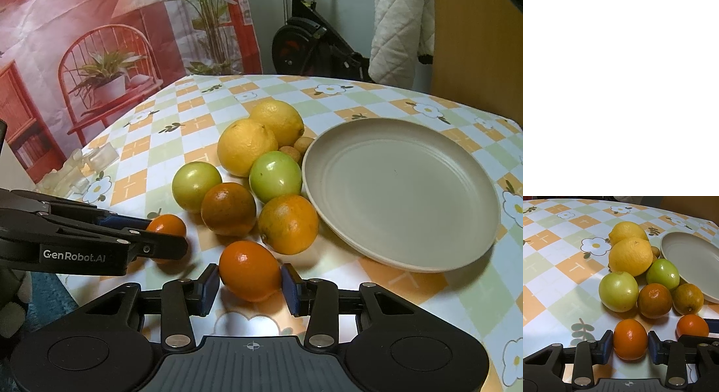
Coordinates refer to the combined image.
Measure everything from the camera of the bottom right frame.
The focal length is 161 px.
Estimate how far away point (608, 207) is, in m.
0.393
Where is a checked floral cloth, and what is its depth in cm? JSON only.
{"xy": [526, 259], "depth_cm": 21.5}
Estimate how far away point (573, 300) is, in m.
0.193
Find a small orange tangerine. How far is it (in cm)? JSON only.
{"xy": [630, 339], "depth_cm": 13.7}
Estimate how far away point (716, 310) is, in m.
0.241
